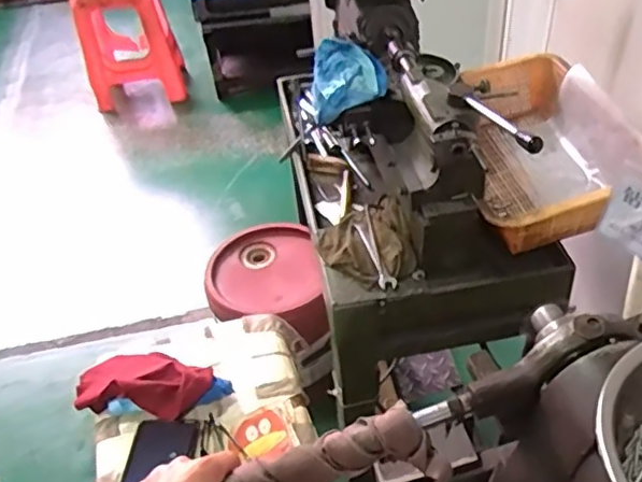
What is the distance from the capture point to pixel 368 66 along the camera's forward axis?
1.084 meters

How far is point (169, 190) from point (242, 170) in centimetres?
35.8

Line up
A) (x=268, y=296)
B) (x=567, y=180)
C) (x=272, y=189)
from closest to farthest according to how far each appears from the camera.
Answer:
(x=567, y=180), (x=268, y=296), (x=272, y=189)

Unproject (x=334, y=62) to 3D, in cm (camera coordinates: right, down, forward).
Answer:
(2.7, -29.7, 107.3)

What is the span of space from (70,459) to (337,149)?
103.3 centimetres

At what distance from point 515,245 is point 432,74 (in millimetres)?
278

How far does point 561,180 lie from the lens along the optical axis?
3.386 feet

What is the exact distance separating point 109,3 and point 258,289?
1788mm

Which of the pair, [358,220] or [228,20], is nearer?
[358,220]

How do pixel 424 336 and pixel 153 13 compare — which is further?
pixel 153 13

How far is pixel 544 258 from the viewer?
950 millimetres

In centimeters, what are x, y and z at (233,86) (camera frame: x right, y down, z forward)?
(-37.6, -68.2, 289.5)

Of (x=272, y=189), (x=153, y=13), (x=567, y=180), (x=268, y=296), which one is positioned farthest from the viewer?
(x=153, y=13)

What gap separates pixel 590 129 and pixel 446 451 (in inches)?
25.09

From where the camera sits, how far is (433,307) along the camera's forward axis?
89.6 centimetres

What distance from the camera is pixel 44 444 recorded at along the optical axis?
5.309 ft

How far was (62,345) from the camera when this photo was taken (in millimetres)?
1883

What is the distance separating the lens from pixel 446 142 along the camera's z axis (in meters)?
0.792

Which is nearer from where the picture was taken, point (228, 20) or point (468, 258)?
point (468, 258)

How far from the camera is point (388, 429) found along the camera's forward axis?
488mm

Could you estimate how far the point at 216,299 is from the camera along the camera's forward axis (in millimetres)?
1440

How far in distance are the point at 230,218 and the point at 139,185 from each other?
1.948 feet

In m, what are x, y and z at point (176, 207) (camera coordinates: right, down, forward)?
(-0.555, -0.128, 2.546)
